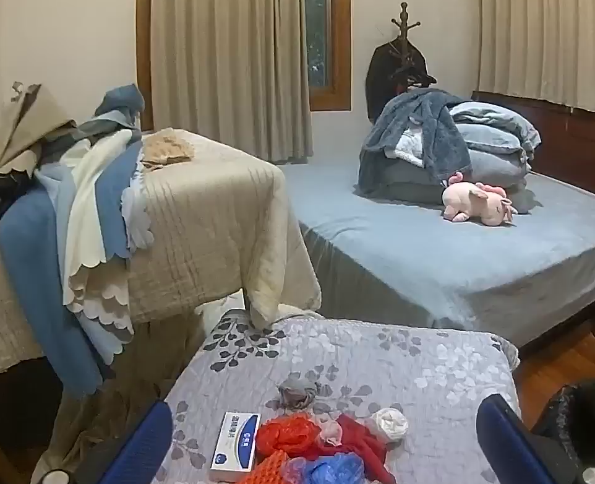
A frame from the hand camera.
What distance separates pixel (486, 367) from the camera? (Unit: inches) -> Approx. 23.2 inches
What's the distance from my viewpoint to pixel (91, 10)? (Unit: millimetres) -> Approx. 1955 millimetres
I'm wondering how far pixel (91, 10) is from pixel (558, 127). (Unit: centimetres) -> Approx. 334.1 centimetres
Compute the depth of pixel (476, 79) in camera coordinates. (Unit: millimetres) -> Approx. 2805 millimetres
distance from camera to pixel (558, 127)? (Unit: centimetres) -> Approx. 218.2 centimetres
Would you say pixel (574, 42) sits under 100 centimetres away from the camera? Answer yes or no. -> No
